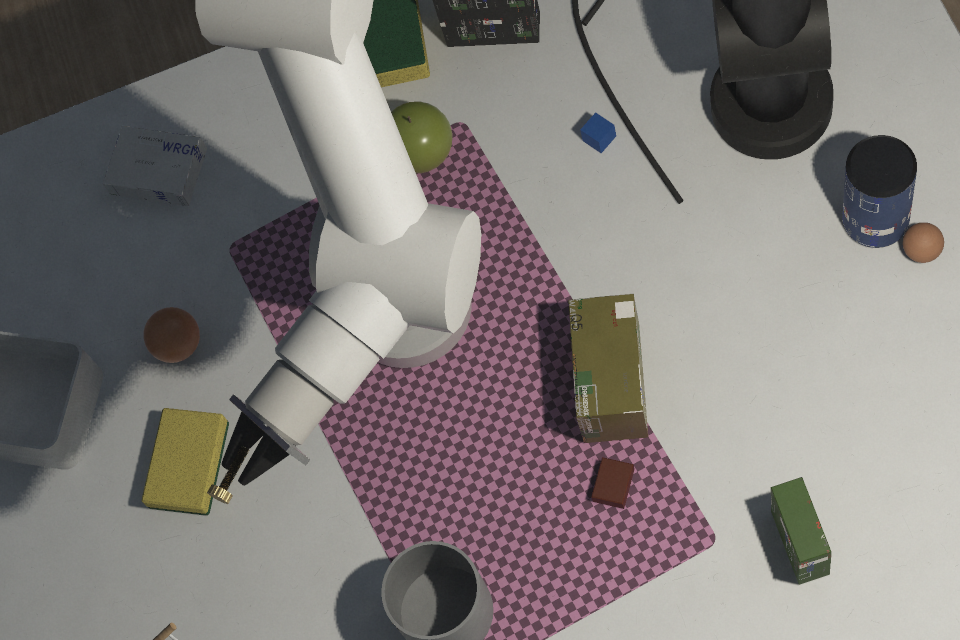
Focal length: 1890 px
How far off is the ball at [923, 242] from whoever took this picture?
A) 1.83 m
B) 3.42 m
A)
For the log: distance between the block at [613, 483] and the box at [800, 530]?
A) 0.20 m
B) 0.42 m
A)
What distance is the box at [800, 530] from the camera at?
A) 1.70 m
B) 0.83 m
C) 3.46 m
A)
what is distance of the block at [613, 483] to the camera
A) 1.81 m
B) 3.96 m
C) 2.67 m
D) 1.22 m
A)
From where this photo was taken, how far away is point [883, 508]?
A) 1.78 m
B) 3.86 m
A)
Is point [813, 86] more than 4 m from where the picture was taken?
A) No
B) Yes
A)
